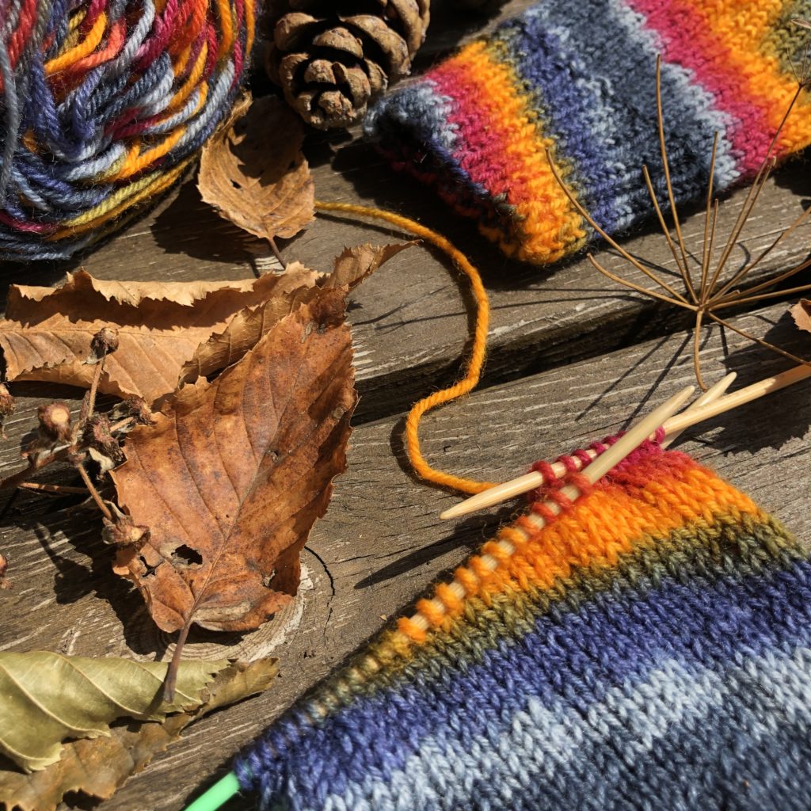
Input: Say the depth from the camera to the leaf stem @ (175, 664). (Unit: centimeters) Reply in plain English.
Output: The leaf stem @ (175, 664) appears at a camera distance of 27.7 cm.
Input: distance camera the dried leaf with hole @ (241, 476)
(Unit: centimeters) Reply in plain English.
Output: From where the picture was taken, the dried leaf with hole @ (241, 476) is about 29.6 cm away.
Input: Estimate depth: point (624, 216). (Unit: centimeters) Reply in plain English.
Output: The range from the camera to point (624, 216) is 35.1 cm.
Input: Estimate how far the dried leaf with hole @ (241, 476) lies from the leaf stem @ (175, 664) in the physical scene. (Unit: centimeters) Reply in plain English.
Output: A straight line from the leaf stem @ (175, 664) to the dried leaf with hole @ (241, 476) would be 4.7 cm long.
